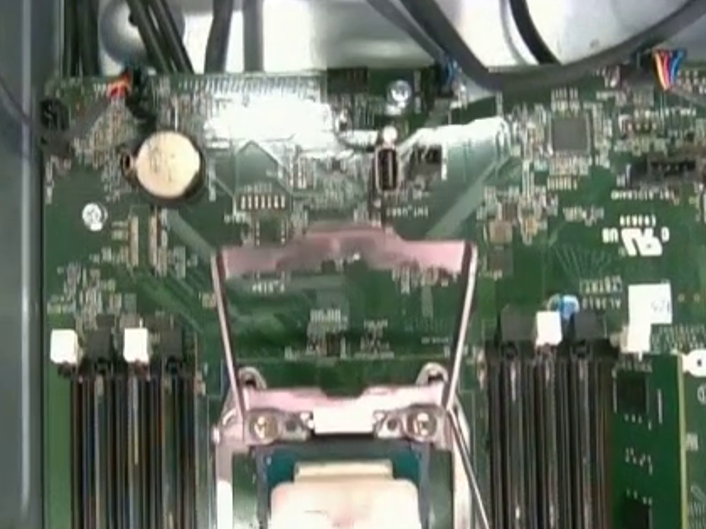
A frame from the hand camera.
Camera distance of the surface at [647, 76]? 21.6 cm
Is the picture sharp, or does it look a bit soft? It looks a bit soft, with fine details slightly blurred.
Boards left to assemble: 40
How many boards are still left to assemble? 40 boards
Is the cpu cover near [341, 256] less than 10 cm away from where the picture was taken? no
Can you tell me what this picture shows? It shows a green computer motherboard seen from above, with a raised metal frame at the processor socket, long dark slots on both sides and cables along the top.
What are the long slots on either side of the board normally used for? Holding memory modules
